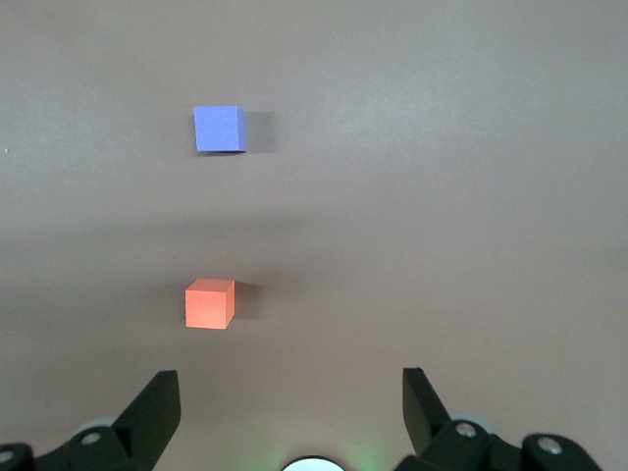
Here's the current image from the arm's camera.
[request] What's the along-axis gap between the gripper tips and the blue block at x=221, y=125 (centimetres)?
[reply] I'd say 37.9 cm.
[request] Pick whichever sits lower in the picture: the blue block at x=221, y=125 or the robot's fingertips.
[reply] The robot's fingertips are lower in the picture.
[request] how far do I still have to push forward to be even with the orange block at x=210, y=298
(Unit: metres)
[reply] About 0.410 m along the axis.
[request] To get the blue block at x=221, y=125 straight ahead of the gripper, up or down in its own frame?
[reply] In the end effector's frame, pointing straight at the blue block at x=221, y=125 requires the gripper to move up.
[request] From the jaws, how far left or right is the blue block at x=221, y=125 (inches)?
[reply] Estimate: 4.6 in to the left.
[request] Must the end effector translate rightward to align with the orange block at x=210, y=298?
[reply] No
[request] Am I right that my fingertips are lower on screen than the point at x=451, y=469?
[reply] No.
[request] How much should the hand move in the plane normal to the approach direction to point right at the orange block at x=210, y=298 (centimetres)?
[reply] You'd move 14.7 cm to the left and 8.2 cm down.
